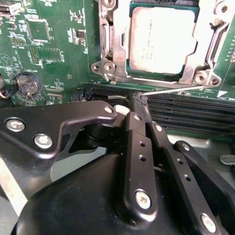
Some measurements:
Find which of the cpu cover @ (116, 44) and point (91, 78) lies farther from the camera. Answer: point (91, 78)
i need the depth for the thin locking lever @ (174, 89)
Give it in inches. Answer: 6.1 in
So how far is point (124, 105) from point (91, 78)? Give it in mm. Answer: 41 mm
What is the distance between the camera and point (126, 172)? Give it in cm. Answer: 7.2 cm
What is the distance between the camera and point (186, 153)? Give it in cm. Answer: 11.1 cm
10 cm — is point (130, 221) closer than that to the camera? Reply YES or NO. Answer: YES
